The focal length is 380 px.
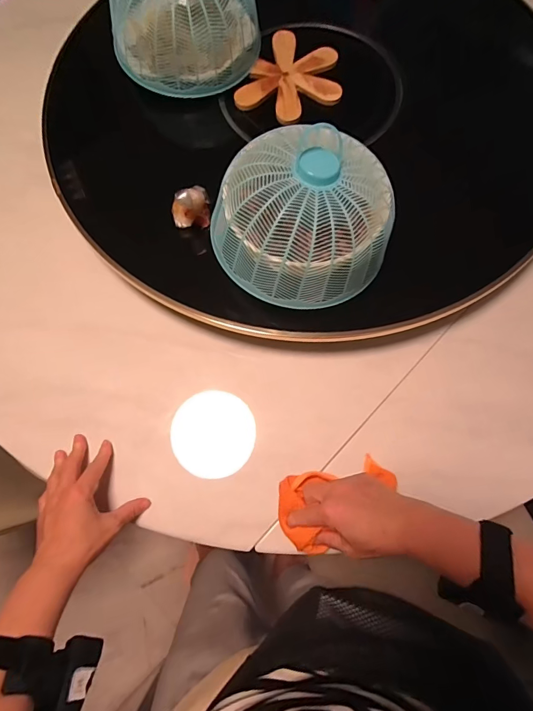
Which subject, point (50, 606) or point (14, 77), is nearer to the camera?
point (50, 606)

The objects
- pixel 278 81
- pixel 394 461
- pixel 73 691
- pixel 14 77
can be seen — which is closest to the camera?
pixel 73 691

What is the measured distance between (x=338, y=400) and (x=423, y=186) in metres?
0.468

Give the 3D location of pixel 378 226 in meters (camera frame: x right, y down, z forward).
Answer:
(0.117, -0.136, 0.399)

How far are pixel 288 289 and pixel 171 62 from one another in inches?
15.21

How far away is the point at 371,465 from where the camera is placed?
0.460 m

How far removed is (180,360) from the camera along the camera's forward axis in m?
0.524

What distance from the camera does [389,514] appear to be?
362 mm

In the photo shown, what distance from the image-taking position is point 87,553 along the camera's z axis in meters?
0.373

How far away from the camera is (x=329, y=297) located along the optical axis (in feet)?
1.415

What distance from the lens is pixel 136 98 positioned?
0.578 metres

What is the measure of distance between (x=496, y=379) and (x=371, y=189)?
306 millimetres

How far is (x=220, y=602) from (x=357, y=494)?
0.334 meters

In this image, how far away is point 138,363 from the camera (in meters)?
0.517

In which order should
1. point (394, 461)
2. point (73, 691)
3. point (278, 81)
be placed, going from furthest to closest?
point (278, 81) → point (394, 461) → point (73, 691)

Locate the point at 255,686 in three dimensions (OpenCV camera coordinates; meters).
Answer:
(-0.009, 0.282, 0.324)

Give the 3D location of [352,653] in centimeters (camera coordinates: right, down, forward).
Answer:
(7.8, 27.1, 34.6)

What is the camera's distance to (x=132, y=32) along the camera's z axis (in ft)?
1.723

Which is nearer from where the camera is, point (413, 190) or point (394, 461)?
point (394, 461)

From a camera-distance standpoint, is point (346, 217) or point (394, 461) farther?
point (394, 461)

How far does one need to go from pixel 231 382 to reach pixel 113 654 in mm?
995

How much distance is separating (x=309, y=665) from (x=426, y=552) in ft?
0.470

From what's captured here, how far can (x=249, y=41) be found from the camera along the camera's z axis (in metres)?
0.543
